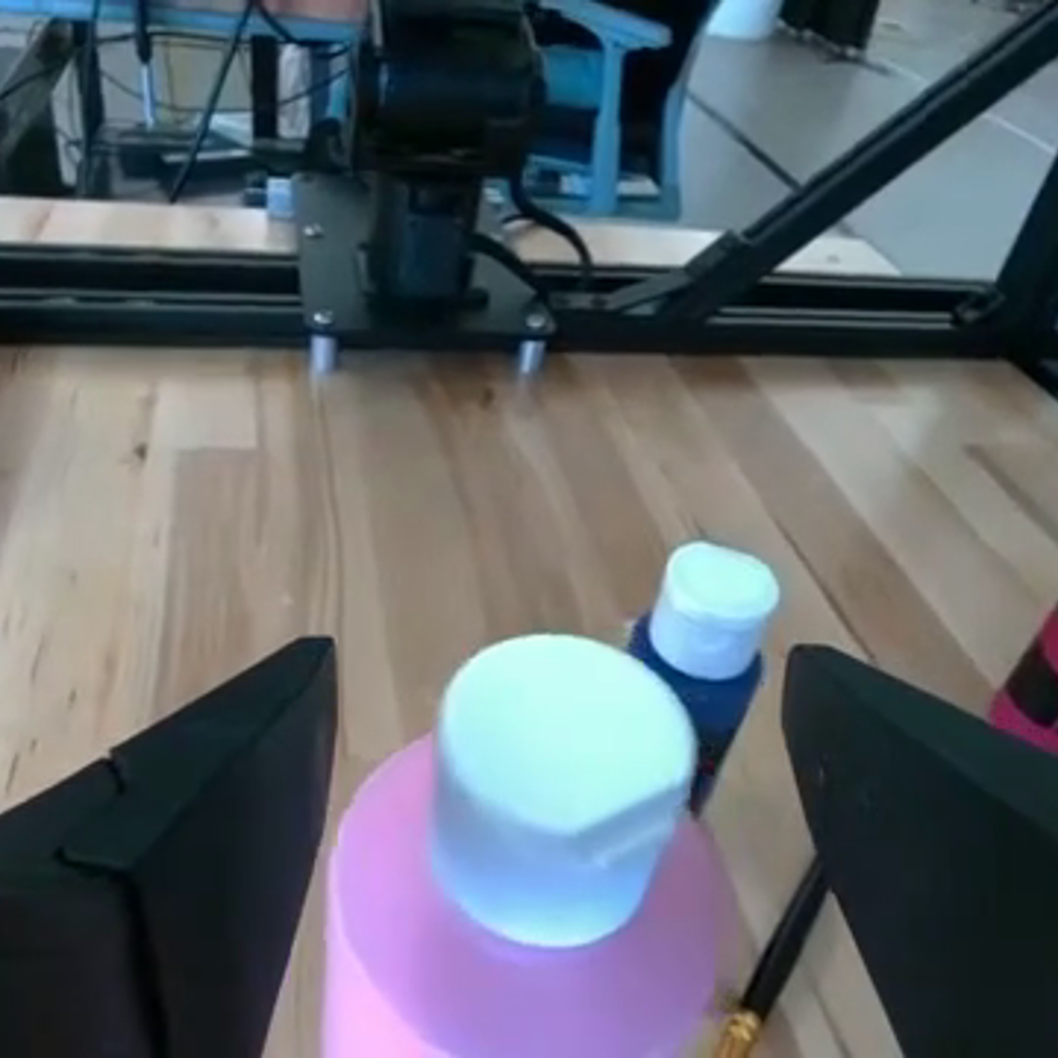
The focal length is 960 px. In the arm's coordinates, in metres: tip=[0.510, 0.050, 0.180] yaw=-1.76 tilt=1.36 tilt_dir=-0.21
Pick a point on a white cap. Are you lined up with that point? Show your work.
White cap: pixel (568, 736)
Spot straight below the gripper: (573, 703)
Error right in the image: about -0.002 m
Error up in the image: about -0.010 m
Image right, in the arm's axes = (cos(yaw), sin(yaw)) = (cos(-1.76), sin(-1.76)) = (-0.188, -0.982)
Image up, in the arm's axes = (-sin(yaw), cos(yaw)) = (0.982, -0.188)
Move = error right * image right + error up * image up = -0.002 * (-0.188, -0.982) + (-0.010) * (0.982, -0.188) = (-0.009, 0.004) m
New position = tip + move = (0.510, 0.050) + (-0.009, 0.004) = (0.501, 0.054) m
Length of the move = sqrt((-0.009)^2 + 0.004^2) = 0.010 m
Lined up (within 0.02 m)? 0.010 < 0.02, so yes
